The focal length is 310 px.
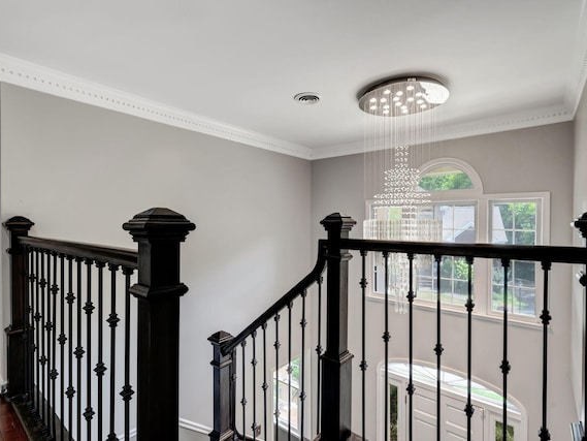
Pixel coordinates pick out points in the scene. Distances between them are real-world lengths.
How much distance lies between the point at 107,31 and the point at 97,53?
0.33 metres

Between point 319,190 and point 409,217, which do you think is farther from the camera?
point 319,190

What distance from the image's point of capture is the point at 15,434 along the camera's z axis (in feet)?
6.17

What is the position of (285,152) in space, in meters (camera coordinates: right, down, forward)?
(-0.12, -1.03, 4.77)

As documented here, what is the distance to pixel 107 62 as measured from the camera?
7.91 feet

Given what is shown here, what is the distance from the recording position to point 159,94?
2995mm

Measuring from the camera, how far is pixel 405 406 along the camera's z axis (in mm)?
4356

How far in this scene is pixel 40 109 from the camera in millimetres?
2554

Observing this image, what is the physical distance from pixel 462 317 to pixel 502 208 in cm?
141

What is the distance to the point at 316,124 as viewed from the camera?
150 inches

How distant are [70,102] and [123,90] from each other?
425 millimetres

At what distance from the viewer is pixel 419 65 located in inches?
92.4

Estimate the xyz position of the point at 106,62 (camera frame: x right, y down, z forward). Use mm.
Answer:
(-1388, -1178, 2410)

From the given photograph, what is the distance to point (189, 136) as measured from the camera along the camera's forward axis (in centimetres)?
357

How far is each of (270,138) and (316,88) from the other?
1744 mm

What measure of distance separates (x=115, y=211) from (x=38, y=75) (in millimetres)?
1170

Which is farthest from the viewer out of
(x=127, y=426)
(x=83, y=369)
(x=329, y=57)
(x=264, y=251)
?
(x=264, y=251)

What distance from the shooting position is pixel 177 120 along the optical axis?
343 cm

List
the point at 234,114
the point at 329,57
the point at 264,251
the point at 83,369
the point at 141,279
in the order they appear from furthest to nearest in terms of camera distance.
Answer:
1. the point at 264,251
2. the point at 234,114
3. the point at 83,369
4. the point at 329,57
5. the point at 141,279

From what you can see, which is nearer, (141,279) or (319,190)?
(141,279)

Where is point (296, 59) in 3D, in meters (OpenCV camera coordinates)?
(0.03, -1.17, 2.29)

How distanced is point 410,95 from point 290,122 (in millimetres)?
1502

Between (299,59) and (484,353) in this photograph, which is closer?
(299,59)
